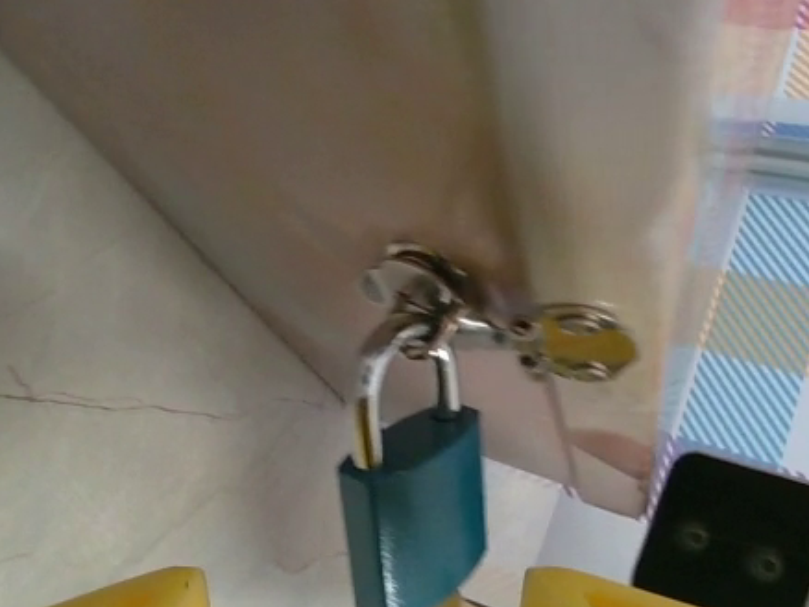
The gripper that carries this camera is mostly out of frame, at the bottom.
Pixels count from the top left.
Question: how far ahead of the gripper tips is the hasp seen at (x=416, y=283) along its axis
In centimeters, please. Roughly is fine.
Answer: It's 2 centimeters.

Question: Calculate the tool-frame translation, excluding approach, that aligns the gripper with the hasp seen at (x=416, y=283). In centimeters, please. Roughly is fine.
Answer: Move 1 centimeter right and 4 centimeters up.

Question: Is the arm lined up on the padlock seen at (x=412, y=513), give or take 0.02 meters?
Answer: yes

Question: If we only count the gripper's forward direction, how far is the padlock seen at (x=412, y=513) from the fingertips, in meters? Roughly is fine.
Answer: 0.01 meters.

